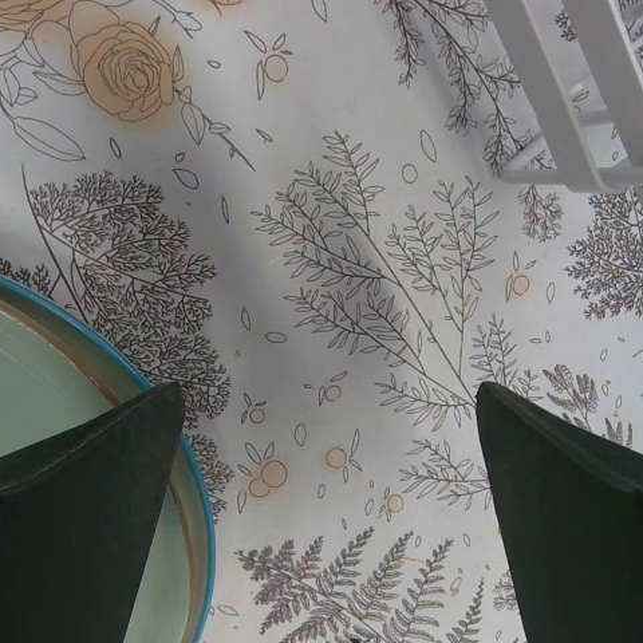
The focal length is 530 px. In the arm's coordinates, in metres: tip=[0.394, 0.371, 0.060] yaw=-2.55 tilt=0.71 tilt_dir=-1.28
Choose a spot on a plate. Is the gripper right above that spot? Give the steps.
Plate: at (6, 371)
Spot straight below the gripper: (301, 359)
Error right in the picture ≈ -0.090 m
Error up in the picture ≈ 0.005 m (as if seen from straight overhead; perspective puts the point's pixel below the landing spot)
Picture right, in the arm's axes = (cos(yaw), sin(yaw)) = (cos(-2.55), sin(-2.55)) = (-0.830, -0.558)
Picture up, in the arm's axes = (-sin(yaw), cos(yaw)) = (0.558, -0.830)
Move = error right × picture right + error up × picture up = -0.090 × (-0.830, -0.558) + 0.005 × (0.558, -0.830) = (0.077, 0.046) m
Goal = tip + move = (0.394, 0.371) + (0.077, 0.046) = (0.471, 0.417) m
Distance to move = √(0.077² + 0.046²) = 0.090 m
Lined up (within 0.02 m)? 0.090 ≥ 0.02, so no
